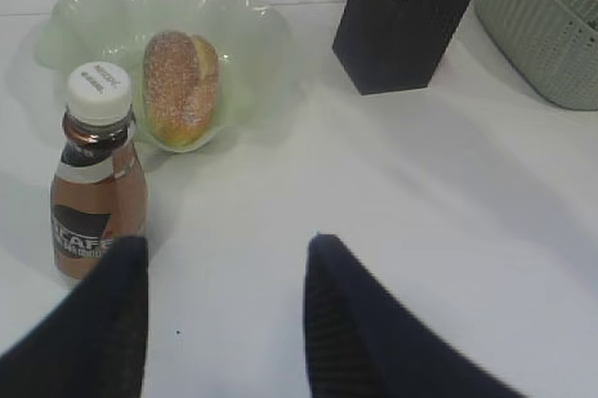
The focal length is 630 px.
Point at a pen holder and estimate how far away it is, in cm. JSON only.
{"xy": [391, 41], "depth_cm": 54.4}
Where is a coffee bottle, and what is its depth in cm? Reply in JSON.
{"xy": [99, 186], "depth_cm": 34.3}
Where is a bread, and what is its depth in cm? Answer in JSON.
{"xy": [179, 61], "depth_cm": 48.9}
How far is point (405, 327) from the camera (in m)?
0.085
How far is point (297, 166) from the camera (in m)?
0.512
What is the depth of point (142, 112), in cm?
50.5
